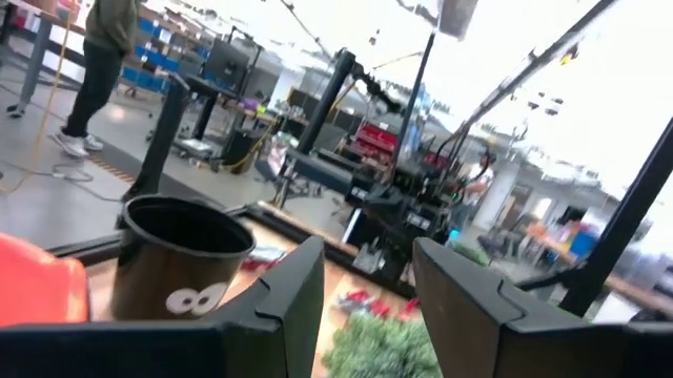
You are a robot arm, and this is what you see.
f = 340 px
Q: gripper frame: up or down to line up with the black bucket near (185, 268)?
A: Down.
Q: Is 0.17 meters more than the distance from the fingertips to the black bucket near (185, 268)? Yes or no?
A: No.
